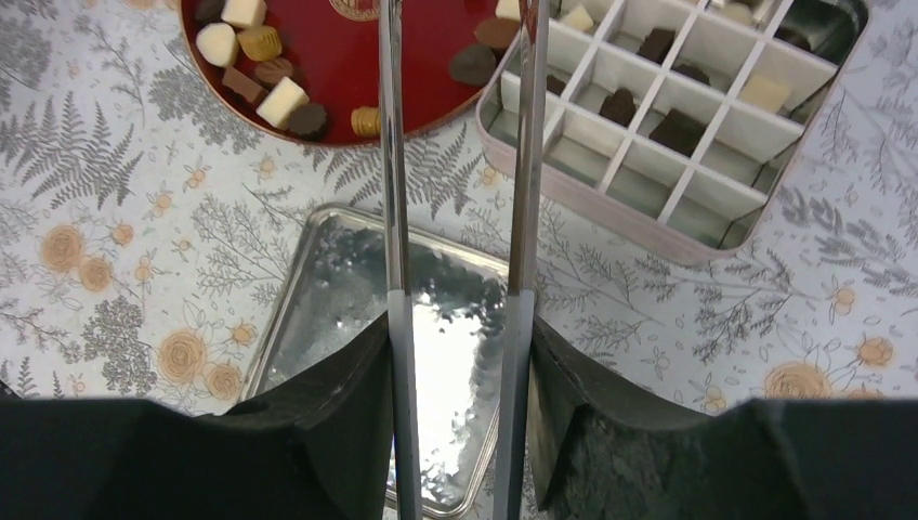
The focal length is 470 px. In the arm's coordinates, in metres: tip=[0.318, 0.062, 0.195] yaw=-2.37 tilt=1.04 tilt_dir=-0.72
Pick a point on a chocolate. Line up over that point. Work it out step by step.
Chocolate: pixel (473, 65)
Going straight down, the gripper lands at: (497, 332)
Gap right in the picture ≈ -0.013 m
Gap up in the picture ≈ 0.190 m
Picture right, in the arm's axes = (cos(yaw), sin(yaw)) = (cos(-2.37), sin(-2.37)) = (-0.717, -0.697)
Picture up, in the arm's axes = (-sin(yaw), cos(yaw)) = (0.697, -0.717)
Move = gap right · picture right + gap up · picture up = -0.013 · (-0.717, -0.697) + 0.190 · (0.697, -0.717) = (0.142, -0.127) m
Target = tip + move = (0.318, 0.062) + (0.142, -0.127) = (0.460, -0.065) m
Length of the move = √(0.142² + (-0.127)²) = 0.191 m
Already lined up (within 0.02 m)? 0.191 ≥ 0.02, so no
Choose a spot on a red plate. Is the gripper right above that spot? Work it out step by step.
Red plate: pixel (329, 38)
Going straight down, the gripper lands at: (497, 332)
Gap right in the picture ≈ -0.132 m
Gap up in the picture ≈ 0.234 m
Picture right, in the arm's axes = (cos(yaw), sin(yaw)) = (cos(-2.37), sin(-2.37)) = (-0.717, -0.697)
Picture up, in the arm's axes = (-sin(yaw), cos(yaw)) = (0.697, -0.717)
Move = gap right · picture right + gap up · picture up = -0.132 · (-0.717, -0.697) + 0.234 · (0.697, -0.717) = (0.258, -0.076) m
Target = tip + move = (0.318, 0.062) + (0.258, -0.076) = (0.576, -0.014) m
Length of the move = √(0.258² + (-0.076)²) = 0.269 m
Lined up (within 0.02 m)? 0.269 ≥ 0.02, so no
